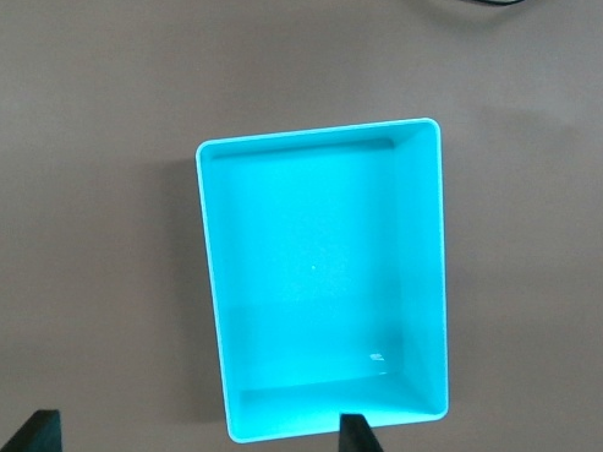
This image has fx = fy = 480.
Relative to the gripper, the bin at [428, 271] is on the right.
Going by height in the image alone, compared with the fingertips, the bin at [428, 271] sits higher.
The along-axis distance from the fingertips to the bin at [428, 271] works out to 35 cm.
